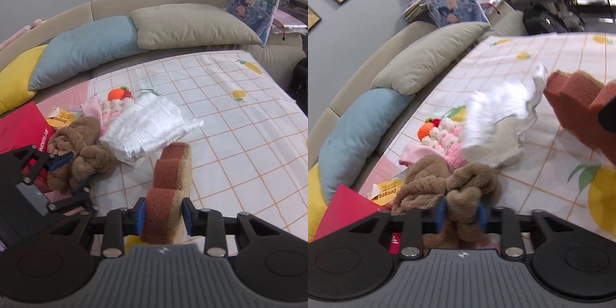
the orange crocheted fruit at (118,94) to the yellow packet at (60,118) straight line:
13.1 centimetres
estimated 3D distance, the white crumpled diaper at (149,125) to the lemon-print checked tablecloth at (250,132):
20.4 centimetres
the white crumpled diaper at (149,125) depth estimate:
17.7 centimetres
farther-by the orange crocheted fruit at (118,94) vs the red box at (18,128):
13.6 centimetres
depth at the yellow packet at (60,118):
33.2 centimetres
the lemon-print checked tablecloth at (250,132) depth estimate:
28.1 centimetres
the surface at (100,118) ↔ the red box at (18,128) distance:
14.9 centimetres
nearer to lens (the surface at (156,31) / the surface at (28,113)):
The surface at (28,113)
